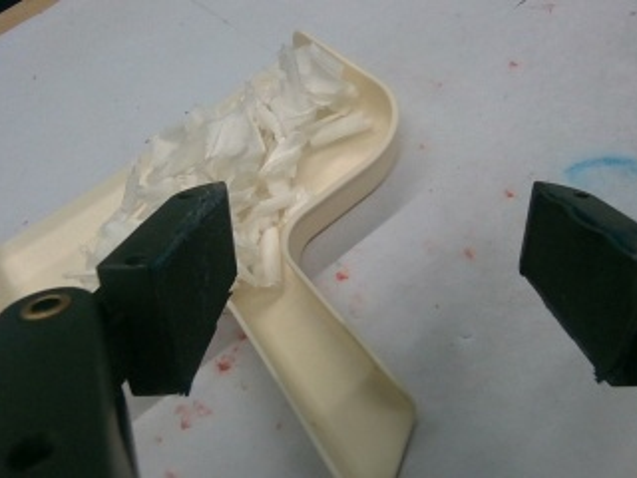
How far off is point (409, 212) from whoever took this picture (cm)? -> roughly 16.4 cm
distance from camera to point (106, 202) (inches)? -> roughly 8.3 in
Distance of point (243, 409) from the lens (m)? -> roughly 0.142 m
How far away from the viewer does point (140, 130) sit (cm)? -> roughly 23.4 cm
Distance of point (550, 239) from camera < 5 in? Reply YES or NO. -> YES
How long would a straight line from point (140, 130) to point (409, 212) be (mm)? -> roughly 152 mm
